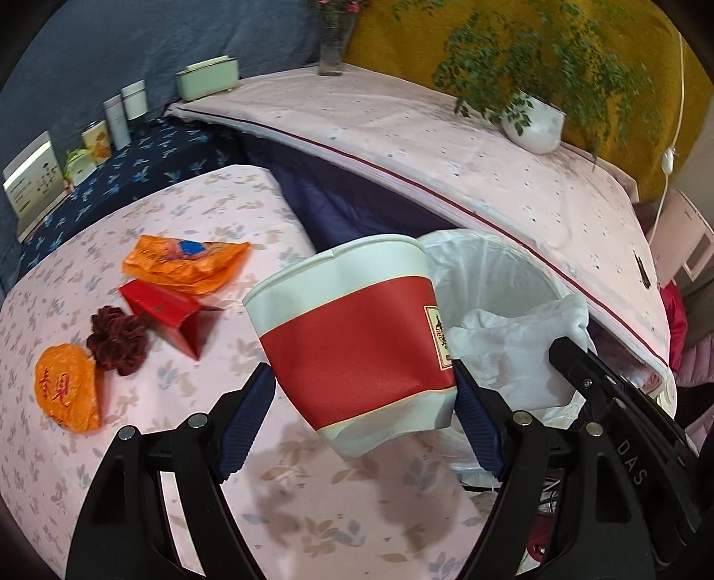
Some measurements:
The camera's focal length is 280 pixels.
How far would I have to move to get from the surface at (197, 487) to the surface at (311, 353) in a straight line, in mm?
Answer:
71 mm
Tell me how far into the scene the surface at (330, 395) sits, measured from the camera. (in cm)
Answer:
10.5 cm
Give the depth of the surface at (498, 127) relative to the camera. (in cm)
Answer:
58.2 cm
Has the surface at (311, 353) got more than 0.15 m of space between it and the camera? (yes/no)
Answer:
no
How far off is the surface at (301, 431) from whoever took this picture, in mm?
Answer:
179 mm
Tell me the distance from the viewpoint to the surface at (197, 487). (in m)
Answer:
0.045 m
